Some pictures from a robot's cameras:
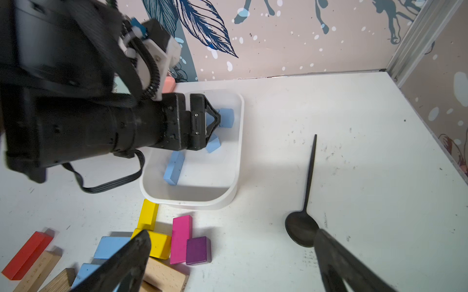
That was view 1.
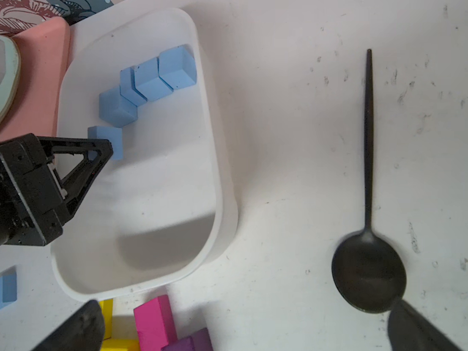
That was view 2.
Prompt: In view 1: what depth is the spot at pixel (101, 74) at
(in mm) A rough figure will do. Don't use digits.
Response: one hundred eighteen millimetres

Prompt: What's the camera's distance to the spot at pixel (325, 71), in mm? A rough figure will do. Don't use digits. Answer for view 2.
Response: two hundred seventy millimetres

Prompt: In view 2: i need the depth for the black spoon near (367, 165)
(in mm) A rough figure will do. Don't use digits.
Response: two hundred thirty-two millimetres

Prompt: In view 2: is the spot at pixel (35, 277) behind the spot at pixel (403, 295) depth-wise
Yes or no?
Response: yes

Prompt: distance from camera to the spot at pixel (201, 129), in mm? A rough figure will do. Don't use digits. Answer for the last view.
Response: three hundred four millimetres

